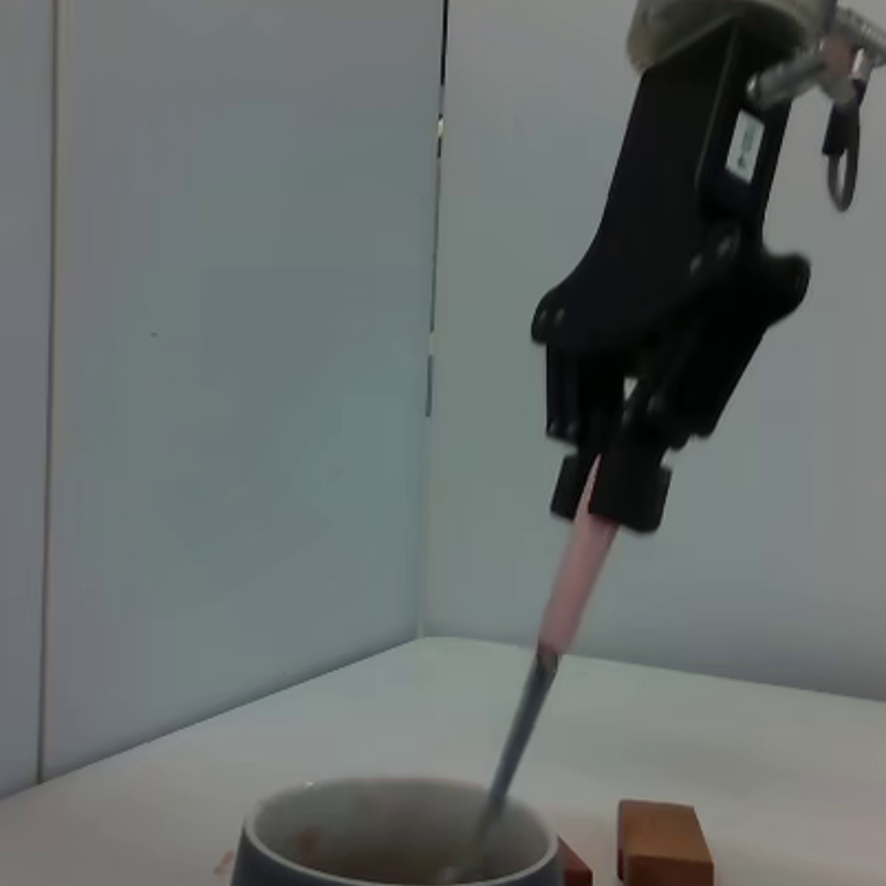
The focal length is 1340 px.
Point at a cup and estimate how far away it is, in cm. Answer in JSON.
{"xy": [344, 860], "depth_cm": 36.4}
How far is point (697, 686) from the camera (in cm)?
86.6
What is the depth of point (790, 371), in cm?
88.6
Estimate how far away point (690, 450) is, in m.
0.916
